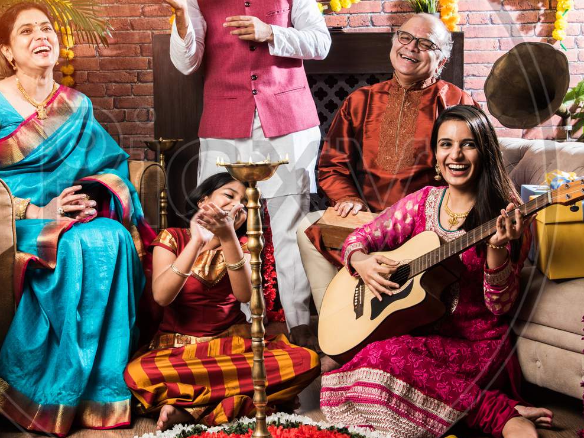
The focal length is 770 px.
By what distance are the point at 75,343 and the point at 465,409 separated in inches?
46.9

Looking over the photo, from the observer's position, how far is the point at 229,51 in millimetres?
3217

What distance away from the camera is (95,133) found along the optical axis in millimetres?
2958

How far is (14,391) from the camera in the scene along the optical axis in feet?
7.82

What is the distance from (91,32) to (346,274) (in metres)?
2.28

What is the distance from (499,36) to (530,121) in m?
1.61

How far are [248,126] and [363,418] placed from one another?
1.36 meters

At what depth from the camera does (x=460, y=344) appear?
7.77ft

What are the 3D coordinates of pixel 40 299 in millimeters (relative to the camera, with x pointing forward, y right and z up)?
(2426, -804, -259)

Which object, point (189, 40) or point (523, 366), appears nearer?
point (523, 366)

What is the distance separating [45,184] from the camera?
9.06 feet

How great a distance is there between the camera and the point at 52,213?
263cm

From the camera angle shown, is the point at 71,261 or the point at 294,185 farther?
the point at 294,185

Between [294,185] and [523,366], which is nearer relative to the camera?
[523,366]

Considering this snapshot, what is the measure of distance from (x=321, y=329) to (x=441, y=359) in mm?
382

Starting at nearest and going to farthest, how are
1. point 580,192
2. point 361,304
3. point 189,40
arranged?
point 580,192 → point 361,304 → point 189,40

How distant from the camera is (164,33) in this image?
431cm

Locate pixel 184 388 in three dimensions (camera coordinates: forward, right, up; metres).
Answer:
(2.38, -0.33, -0.52)

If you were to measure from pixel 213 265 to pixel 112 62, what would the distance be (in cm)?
229

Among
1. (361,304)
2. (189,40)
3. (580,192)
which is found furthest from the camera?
(189,40)

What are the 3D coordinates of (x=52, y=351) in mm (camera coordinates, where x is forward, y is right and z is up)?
(2430, -764, -423)

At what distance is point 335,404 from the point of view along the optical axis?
7.76ft

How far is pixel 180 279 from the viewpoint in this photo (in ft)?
8.03
